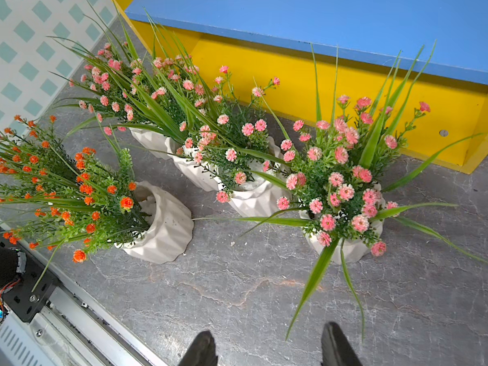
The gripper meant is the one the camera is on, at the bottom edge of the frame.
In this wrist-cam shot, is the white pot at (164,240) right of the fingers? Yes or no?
no
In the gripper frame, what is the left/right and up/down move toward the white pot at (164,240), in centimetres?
Left by 12.8 cm and down by 11.6 cm.
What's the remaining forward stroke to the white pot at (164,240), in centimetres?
Approximately 22.7 cm.
